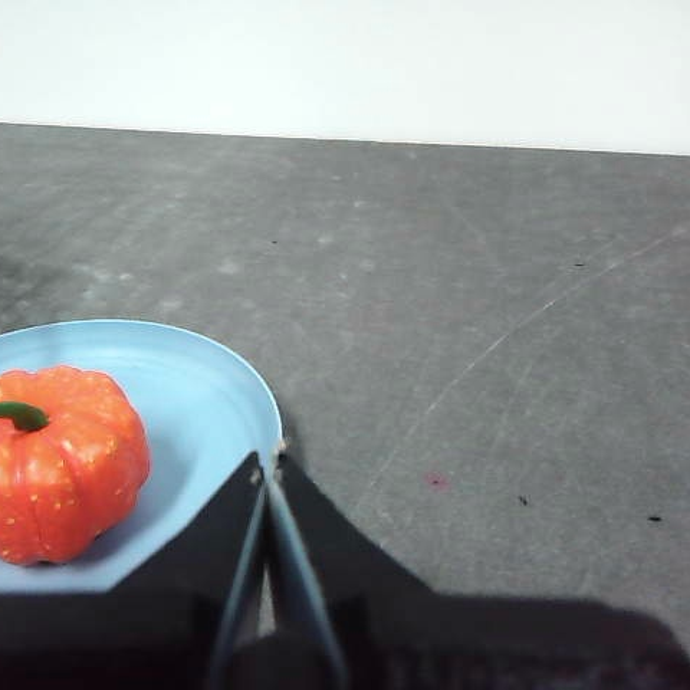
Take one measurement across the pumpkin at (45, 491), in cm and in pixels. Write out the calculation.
Actual size ≈ 7.6 cm
Opposite edges: (34, 372), (53, 562)
Size in the image = √((53 − 34)² + (562 − 372)²) = 191 px
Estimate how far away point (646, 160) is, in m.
0.658
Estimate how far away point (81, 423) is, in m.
0.245
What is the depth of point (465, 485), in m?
0.292
